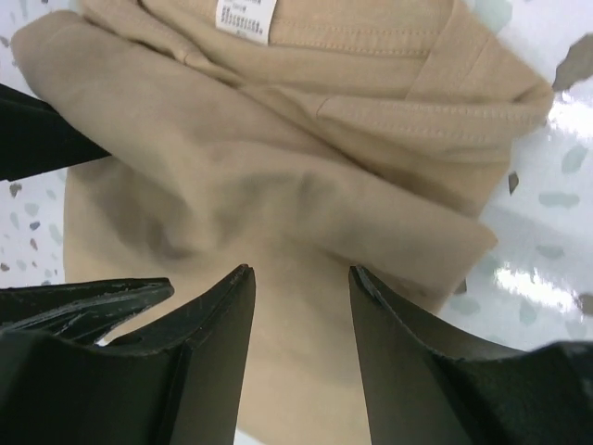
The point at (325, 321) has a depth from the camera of 177 mm.
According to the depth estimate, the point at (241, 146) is 145 mm from the camera.
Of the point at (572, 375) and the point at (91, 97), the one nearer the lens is the point at (572, 375).
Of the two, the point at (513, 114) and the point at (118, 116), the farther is the point at (118, 116).
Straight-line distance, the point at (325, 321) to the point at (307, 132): 90 mm.
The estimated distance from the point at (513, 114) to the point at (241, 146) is 101 mm.
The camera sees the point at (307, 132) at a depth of 163 mm.
